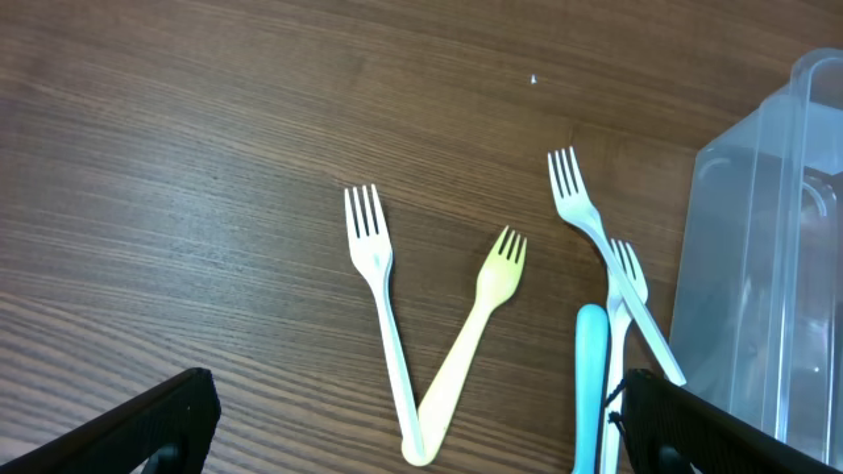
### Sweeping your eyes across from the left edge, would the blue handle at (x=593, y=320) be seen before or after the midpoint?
after

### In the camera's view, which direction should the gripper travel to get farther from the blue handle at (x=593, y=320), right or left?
left

